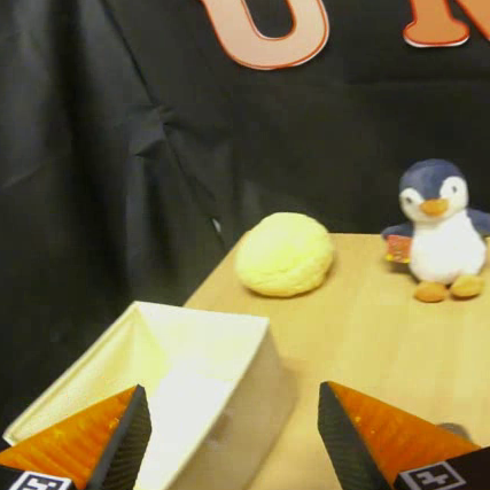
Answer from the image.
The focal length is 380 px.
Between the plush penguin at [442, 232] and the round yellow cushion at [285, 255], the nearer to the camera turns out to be the plush penguin.
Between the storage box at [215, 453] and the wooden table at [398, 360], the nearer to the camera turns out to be the storage box.
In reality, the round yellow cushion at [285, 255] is 18 centimeters wide.
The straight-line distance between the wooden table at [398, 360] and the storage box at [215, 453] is 29 centimeters.
